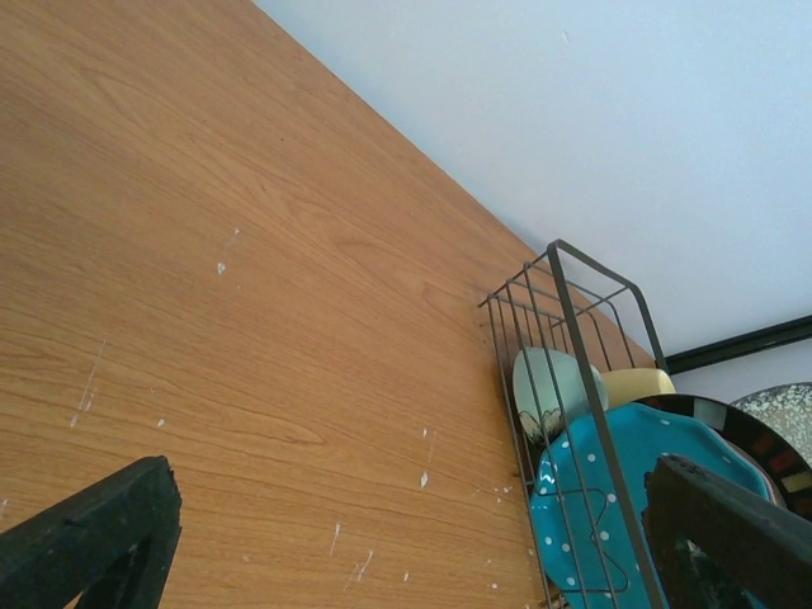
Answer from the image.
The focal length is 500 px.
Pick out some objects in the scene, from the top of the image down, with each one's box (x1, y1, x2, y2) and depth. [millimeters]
black wire dish rack: [481, 240, 667, 609], 447 mm
speckled gray plate: [732, 382, 812, 463], 499 mm
black plate: [634, 395, 812, 521], 397 mm

